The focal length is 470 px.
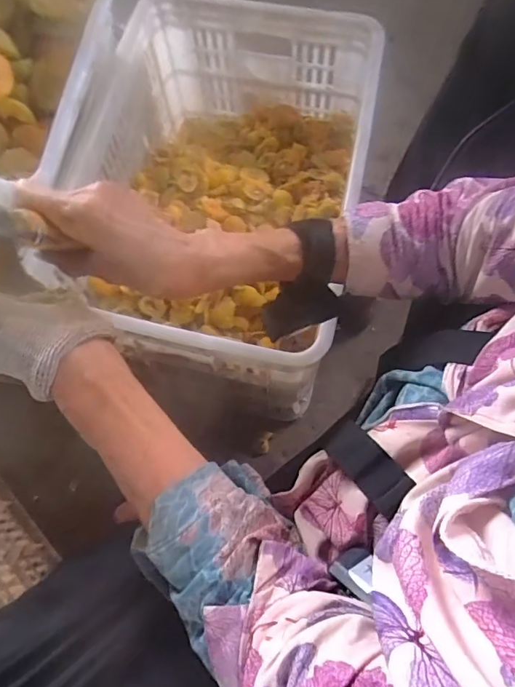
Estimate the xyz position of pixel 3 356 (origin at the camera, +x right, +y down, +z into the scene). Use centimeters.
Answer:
(-15.5, 0.8, 29.0)

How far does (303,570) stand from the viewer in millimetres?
311

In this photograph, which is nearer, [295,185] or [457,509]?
[457,509]

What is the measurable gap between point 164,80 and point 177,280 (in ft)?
1.828

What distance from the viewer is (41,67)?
54.5cm

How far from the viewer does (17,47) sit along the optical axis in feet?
1.721

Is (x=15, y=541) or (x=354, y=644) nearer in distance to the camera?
(x=354, y=644)

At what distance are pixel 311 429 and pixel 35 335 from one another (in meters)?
0.500

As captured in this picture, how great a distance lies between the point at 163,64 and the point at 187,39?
59 mm

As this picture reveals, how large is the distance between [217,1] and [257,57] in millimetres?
86

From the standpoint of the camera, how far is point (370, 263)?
0.380 m

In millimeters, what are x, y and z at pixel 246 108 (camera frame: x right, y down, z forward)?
(-18, -380, 777)

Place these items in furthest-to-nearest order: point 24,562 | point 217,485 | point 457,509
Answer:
point 24,562 > point 217,485 > point 457,509

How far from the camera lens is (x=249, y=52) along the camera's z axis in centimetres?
67.3

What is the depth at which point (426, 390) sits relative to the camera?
340mm

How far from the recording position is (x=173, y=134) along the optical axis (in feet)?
2.590

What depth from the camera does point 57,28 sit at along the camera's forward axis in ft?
1.734

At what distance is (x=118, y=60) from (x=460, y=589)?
2.184 ft

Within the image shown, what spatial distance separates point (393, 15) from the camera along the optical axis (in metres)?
1.114

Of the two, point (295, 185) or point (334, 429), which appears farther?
point (295, 185)

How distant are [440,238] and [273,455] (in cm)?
44.7

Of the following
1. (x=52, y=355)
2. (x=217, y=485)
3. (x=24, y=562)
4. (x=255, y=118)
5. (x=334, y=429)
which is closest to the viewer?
(x=52, y=355)

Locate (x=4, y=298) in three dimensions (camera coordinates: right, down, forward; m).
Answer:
(-0.161, -0.028, 0.303)
